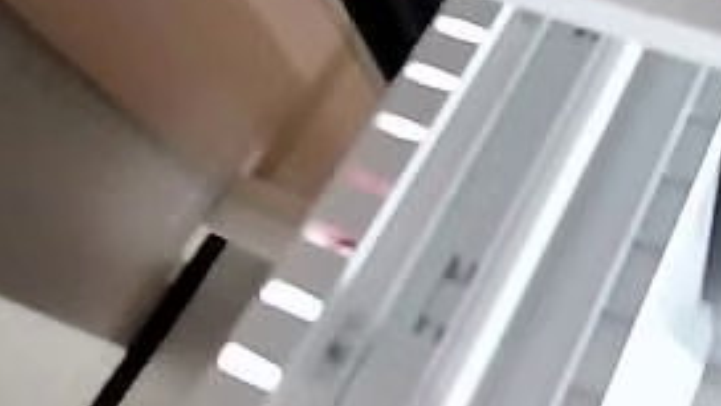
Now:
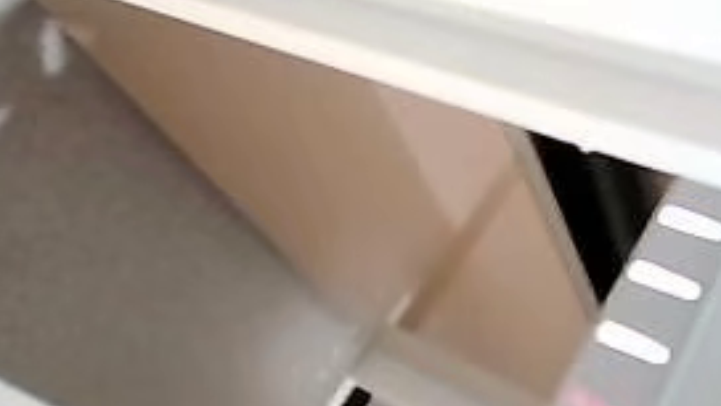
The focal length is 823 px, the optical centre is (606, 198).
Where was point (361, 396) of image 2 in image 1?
[217, 242]
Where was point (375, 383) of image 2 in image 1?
[229, 229]
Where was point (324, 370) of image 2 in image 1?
[174, 216]
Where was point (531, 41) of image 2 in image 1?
out of view
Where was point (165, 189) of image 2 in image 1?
out of view
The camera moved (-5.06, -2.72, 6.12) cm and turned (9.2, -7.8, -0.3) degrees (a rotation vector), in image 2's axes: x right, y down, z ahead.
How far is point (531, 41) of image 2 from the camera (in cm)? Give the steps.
Match in image 1: out of view, so can't triangulate
Estimated depth ≈ 25.3 cm
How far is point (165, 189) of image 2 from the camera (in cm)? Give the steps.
Match in image 1: out of view, so can't triangulate
Estimated depth ≈ 87.9 cm
